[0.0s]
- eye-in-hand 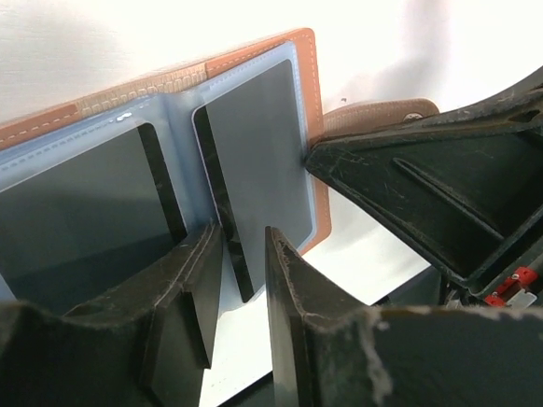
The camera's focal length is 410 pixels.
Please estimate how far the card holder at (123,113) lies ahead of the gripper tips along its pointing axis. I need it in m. 0.012 meters
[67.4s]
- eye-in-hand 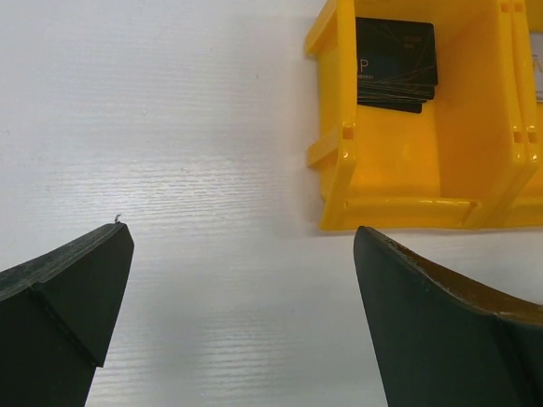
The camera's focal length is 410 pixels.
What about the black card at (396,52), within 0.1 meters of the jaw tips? no
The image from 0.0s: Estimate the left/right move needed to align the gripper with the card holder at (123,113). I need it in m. left 0.034 meters
